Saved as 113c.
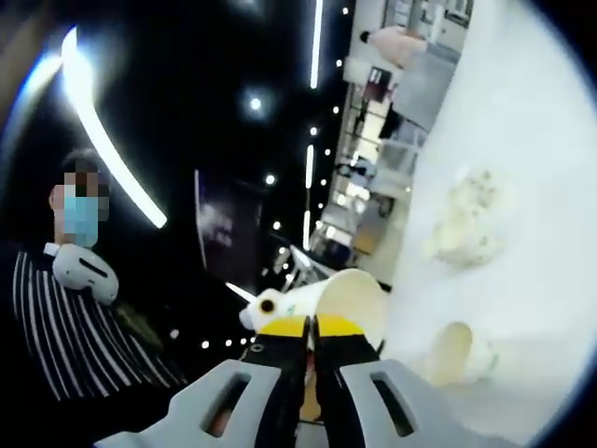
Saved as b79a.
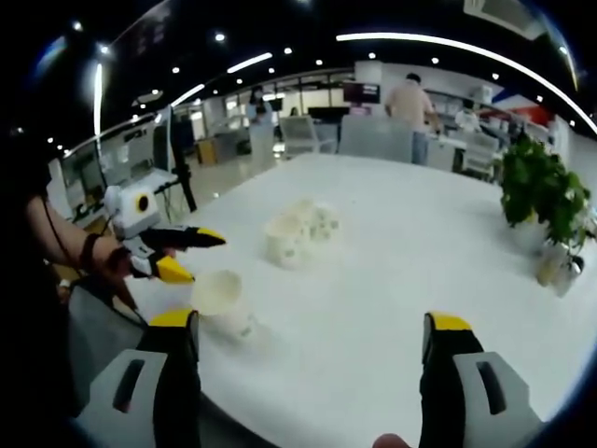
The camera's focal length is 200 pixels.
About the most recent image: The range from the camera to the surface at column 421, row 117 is 6ft.
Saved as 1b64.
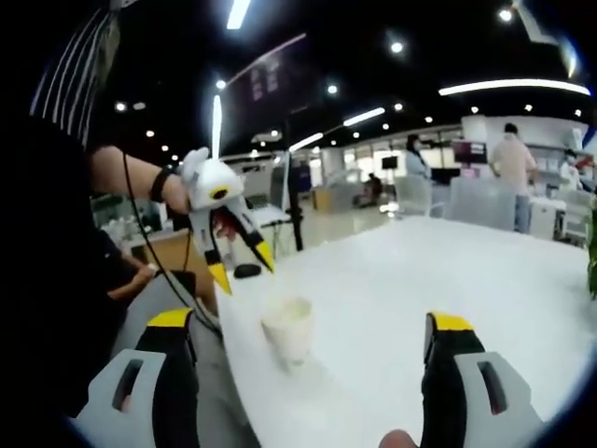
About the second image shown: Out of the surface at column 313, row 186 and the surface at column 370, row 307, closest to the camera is the surface at column 370, row 307.
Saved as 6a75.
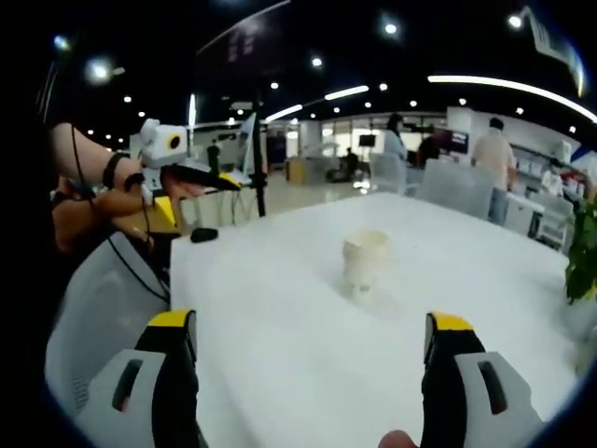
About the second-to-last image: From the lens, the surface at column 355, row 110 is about 14ft away.
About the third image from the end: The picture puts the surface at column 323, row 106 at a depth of 15ft.
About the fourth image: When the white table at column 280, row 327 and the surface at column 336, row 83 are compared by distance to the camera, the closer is the white table at column 280, row 327.
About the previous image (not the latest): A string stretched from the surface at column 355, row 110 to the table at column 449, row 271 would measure 16ft.
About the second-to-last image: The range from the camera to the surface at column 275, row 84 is 2ft.
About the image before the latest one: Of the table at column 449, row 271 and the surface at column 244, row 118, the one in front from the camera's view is the table at column 449, row 271.
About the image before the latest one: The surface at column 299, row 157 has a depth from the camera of 20ft.
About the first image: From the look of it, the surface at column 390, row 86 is 7ft from the camera.
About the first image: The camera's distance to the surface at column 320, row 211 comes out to 21ft.
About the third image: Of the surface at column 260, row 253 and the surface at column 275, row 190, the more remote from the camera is the surface at column 275, row 190.
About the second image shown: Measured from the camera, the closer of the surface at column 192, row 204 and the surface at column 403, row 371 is the surface at column 403, row 371.
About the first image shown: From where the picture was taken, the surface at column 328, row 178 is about 20ft away.
